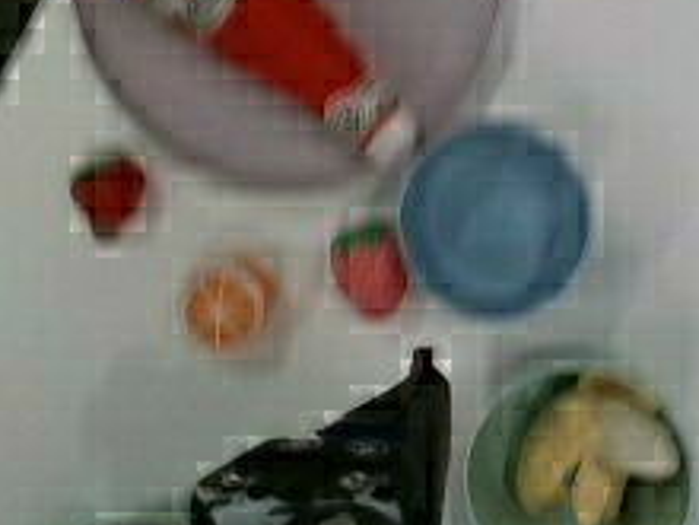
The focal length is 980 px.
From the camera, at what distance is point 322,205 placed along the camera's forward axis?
22.34 inches

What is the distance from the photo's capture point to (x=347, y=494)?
4.59 inches

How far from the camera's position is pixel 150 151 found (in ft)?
1.892

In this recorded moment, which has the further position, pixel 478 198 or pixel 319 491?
pixel 478 198

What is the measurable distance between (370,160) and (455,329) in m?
0.110

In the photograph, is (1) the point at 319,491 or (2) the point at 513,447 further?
(2) the point at 513,447

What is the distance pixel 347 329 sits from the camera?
22.56 inches

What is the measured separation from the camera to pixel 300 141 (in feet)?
1.863

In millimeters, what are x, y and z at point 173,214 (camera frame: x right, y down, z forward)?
(-99, -27, 572)

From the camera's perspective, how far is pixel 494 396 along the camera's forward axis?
0.569m

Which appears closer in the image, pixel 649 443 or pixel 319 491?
pixel 319 491

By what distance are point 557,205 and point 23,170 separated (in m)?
0.297

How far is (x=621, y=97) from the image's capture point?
55.3 centimetres

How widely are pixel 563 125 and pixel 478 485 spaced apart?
0.700 feet

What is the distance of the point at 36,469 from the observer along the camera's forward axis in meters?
0.586

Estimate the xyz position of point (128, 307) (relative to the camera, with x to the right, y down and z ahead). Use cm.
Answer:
(-12.3, 2.4, 57.6)

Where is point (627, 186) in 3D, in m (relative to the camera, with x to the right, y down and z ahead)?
(0.161, -0.044, 0.554)

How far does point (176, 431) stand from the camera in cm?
58.1

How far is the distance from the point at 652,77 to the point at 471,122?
11.0cm

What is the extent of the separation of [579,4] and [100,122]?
281mm

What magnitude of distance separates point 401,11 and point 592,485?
294mm
